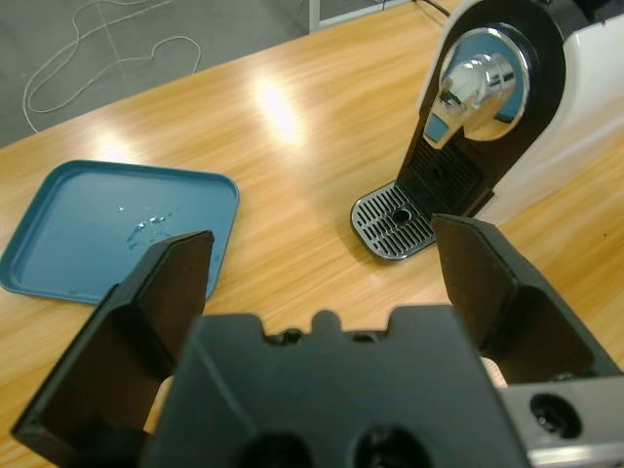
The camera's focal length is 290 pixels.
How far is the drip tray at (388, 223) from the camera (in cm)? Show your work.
Real span ≈ 8.1 cm
Opposite edges: (373, 192), (409, 255)
Span in the image = √((409 - 373)² + (255 - 192)²) = 73 px
Depth = focal length · real span / span in the image = 290 · 8.1 / 73 = 32.2 cm
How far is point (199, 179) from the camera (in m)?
0.353
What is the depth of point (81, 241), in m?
0.321
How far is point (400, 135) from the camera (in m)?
0.388
